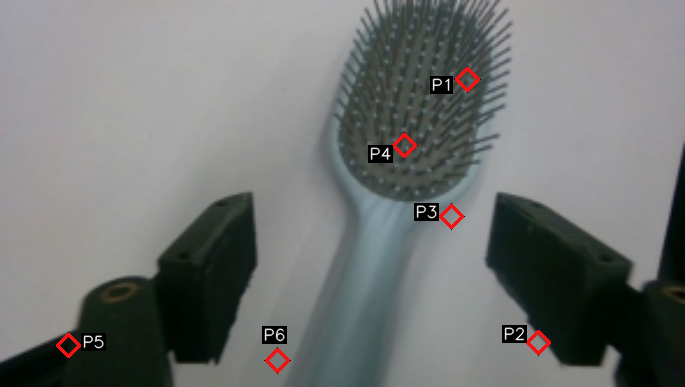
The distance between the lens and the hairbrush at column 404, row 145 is 6.2 inches.
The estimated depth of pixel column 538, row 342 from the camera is 6.1 inches.
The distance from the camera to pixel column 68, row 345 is 2.4 inches.
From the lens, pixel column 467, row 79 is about 6.4 inches away.
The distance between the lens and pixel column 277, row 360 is 6.1 inches.
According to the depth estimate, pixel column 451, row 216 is 6.7 inches from the camera.
